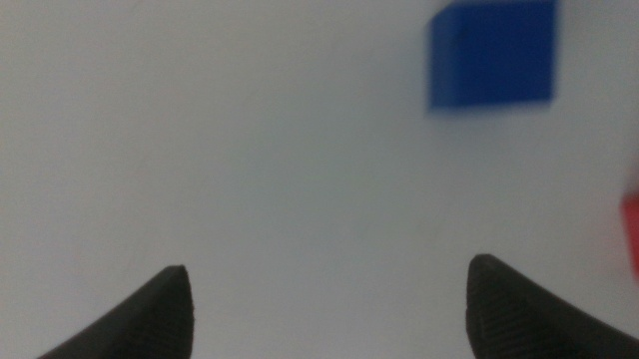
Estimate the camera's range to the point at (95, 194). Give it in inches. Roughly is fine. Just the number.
11
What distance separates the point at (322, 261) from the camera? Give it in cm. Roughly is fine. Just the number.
28
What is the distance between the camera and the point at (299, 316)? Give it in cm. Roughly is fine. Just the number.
29
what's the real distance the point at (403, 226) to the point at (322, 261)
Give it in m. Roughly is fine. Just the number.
0.06
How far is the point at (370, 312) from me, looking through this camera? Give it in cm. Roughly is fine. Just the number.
29
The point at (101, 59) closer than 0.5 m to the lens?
yes
